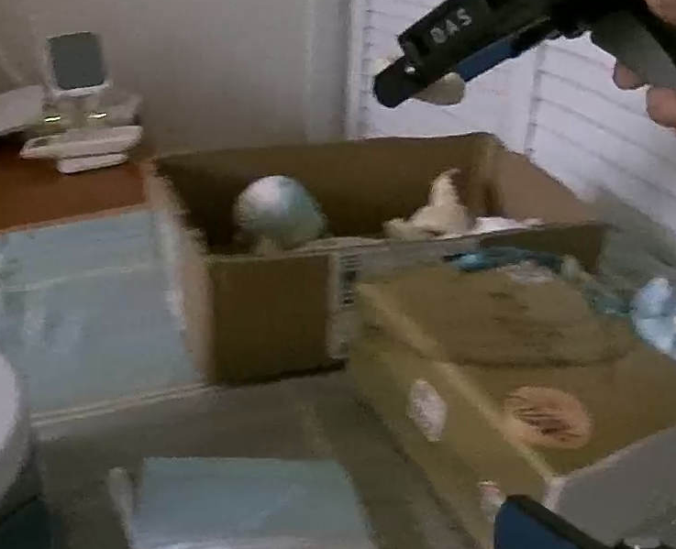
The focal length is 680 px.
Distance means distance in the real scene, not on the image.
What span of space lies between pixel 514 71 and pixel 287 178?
33.2 cm

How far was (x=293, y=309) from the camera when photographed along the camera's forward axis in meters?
0.30

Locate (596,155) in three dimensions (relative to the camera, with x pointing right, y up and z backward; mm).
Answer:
(217, 102, -539)

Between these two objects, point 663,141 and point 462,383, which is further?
point 663,141

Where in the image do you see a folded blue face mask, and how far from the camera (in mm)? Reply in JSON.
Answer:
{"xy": [254, 535], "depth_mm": 204}

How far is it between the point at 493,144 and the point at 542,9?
0.23 m

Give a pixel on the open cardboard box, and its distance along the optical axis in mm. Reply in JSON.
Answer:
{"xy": [282, 292], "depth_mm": 292}

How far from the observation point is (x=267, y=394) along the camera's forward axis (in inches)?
12.20

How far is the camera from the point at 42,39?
85.3cm

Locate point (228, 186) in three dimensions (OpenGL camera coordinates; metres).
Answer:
(-0.064, 0.053, -0.400)

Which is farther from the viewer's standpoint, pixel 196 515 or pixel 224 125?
pixel 224 125

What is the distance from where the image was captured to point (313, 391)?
313mm

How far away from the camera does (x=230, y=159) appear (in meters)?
0.40

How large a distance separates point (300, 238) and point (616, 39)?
20.8 cm

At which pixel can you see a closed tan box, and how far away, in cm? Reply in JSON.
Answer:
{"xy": [520, 384], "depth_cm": 22.8}

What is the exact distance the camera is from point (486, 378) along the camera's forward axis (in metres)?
0.23

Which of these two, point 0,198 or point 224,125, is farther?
point 224,125

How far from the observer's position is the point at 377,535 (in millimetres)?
240

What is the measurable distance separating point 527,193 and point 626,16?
0.645 feet

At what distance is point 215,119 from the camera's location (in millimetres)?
1022
